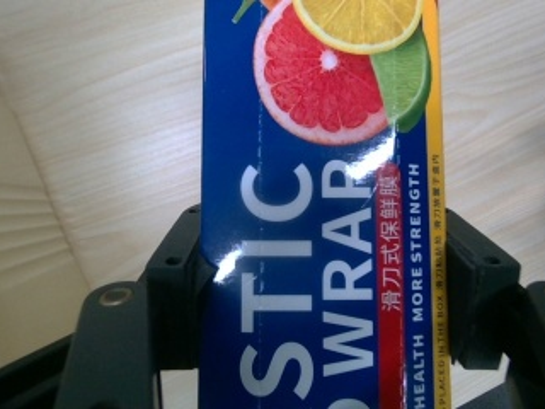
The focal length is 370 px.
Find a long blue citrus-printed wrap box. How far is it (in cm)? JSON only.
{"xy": [324, 234], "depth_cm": 7.9}
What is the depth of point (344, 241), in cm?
7.9
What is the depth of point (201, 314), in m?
0.077
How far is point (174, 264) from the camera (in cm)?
7.3
